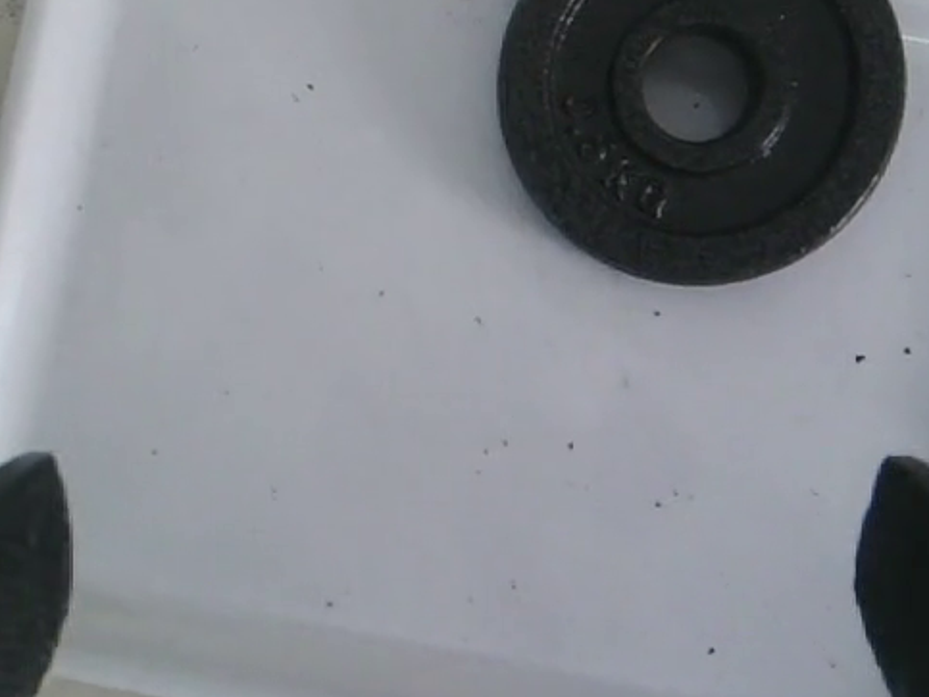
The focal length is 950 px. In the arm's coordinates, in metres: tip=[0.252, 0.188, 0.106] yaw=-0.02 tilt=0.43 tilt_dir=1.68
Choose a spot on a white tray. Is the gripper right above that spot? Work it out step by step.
White tray: pixel (349, 330)
Where the gripper would land: (491, 435)
Gap right in the image ~ -0.035 m
Gap up in the image ~ 0.024 m
Image right, in the arm's axes = (cos(yaw), sin(yaw)) = (cos(-0.02), sin(-0.02)) = (1.000, -0.020)
Image up, in the arm's axes = (-sin(yaw), cos(yaw)) = (0.020, 1.000)
Move = gap right * image right + gap up * image up = -0.035 * (1.000, -0.020) + 0.024 * (0.020, 1.000) = (-0.035, 0.025) m
New position = tip + move = (0.252, 0.188) + (-0.035, 0.025) = (0.217, 0.213) m
Length of the move = sqrt((-0.035)**2 + 0.025**2) = 0.043 m
Lined up (within 0.02 m)? 0.043 >= 0.02, so no
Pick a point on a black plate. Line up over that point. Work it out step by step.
Black plate: pixel (703, 81)
Where the gripper would land: (491, 435)
Gap right in the image ~ 0.047 m
Gap up in the image ~ 0.083 m
Image right, in the arm's axes = (cos(yaw), sin(yaw)) = (cos(-0.02), sin(-0.02)) = (1.000, -0.020)
Image up, in the arm's axes = (-sin(yaw), cos(yaw)) = (0.020, 1.000)
Move = gap right * image right + gap up * image up = 0.047 * (1.000, -0.020) + 0.083 * (0.020, 1.000) = (0.049, 0.082) m
New position = tip + move = (0.252, 0.188) + (0.049, 0.082) = (0.301, 0.270) m
Length of the move = sqrt(0.049**2 + 0.082**2) = 0.096 m
Lined up before moving (within 0.02 m)? 0.096 >= 0.02, so no
